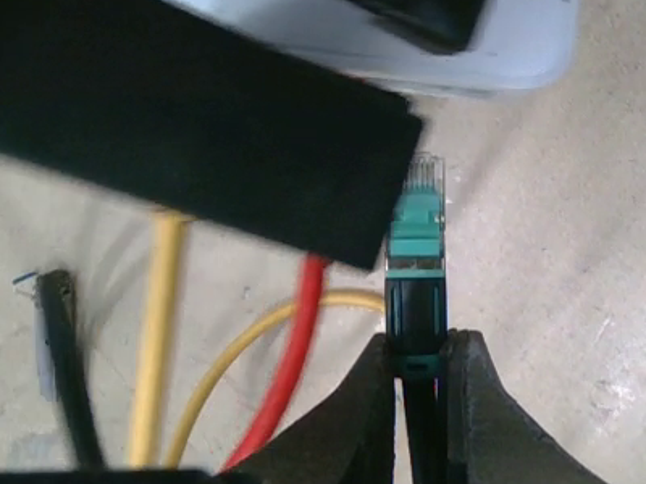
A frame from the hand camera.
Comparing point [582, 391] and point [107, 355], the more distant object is point [107, 355].
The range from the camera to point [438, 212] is one hundred thirty-one millimetres.
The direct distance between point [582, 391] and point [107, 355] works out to two hundred fifteen millimetres.
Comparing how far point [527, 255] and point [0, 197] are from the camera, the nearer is point [527, 255].
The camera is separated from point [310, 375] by three hundred eleven millimetres.
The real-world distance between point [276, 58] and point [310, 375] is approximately two hundred forty-four millimetres.
